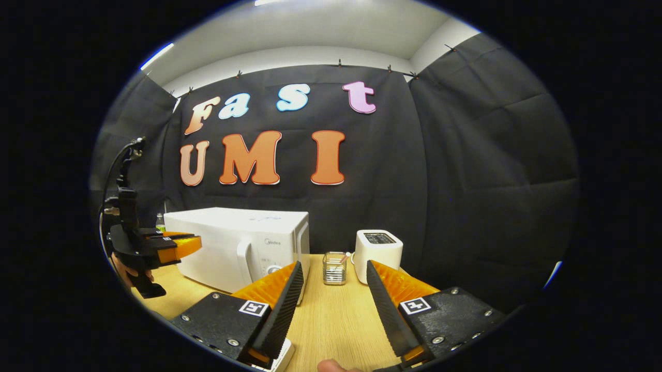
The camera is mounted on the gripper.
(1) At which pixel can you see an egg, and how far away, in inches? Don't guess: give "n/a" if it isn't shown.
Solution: n/a
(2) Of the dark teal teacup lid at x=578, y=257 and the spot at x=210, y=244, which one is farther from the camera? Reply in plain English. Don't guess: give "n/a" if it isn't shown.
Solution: n/a
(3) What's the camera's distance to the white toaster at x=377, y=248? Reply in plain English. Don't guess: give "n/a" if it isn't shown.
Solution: From the look of it, the white toaster at x=377, y=248 is 15.9 inches from the camera.
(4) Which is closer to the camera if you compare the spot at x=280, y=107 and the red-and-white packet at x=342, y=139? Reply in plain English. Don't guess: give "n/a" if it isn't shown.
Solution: n/a
